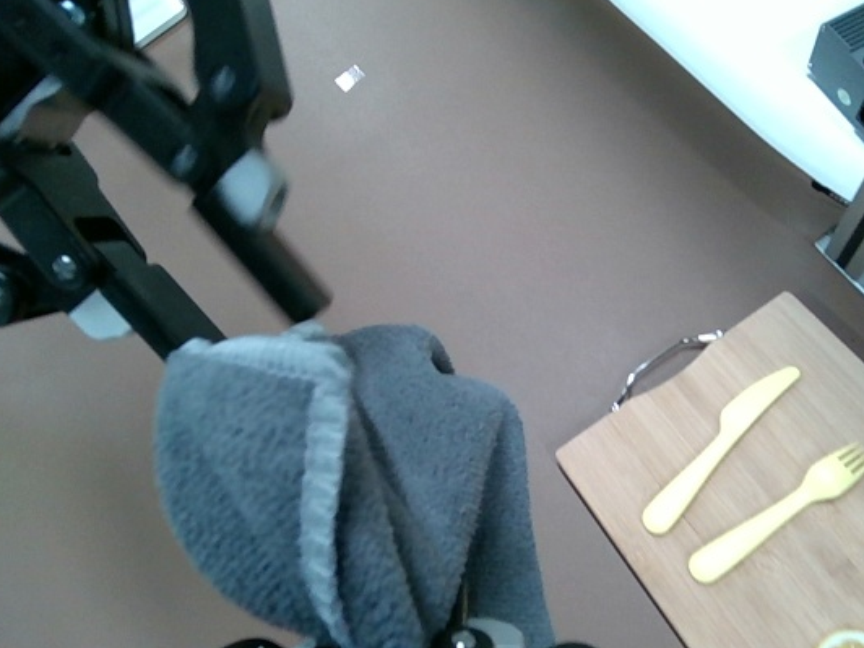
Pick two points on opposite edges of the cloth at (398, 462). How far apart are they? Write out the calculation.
Actual size ≈ 7.1 cm
Edges: (249, 610), (480, 382)
Size in the image = √((480 - 249)² + (610 - 382)²) = 325 px
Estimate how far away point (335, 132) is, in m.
0.712
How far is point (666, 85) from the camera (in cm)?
63.6
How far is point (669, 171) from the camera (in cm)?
60.0
